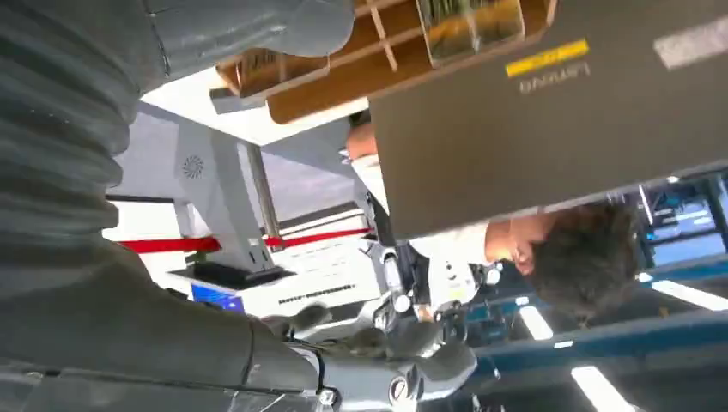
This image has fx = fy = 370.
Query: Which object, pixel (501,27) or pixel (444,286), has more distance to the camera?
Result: pixel (444,286)
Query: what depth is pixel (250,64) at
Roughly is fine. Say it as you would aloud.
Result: twenty-one centimetres
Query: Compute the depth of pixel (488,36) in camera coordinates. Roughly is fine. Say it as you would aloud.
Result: twenty-one centimetres
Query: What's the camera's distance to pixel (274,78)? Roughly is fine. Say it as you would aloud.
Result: twenty-one centimetres
